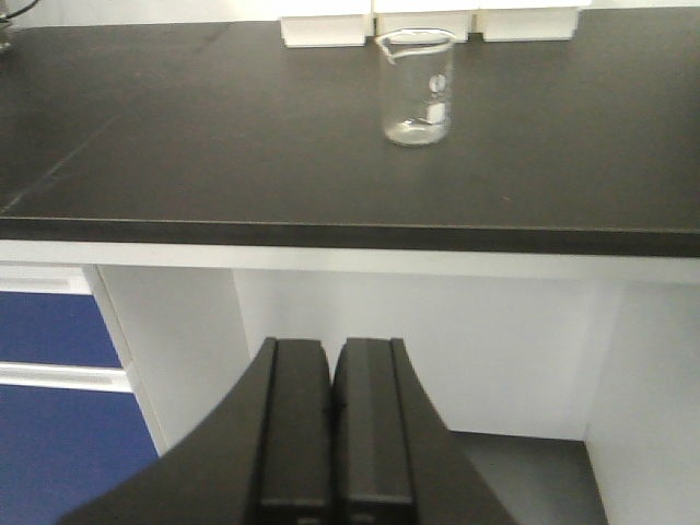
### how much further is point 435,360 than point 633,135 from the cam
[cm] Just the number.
48.8

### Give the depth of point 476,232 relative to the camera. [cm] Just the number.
40.2

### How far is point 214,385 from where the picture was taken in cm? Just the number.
81.3

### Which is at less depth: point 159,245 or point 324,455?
point 324,455

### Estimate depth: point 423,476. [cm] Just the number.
7.5

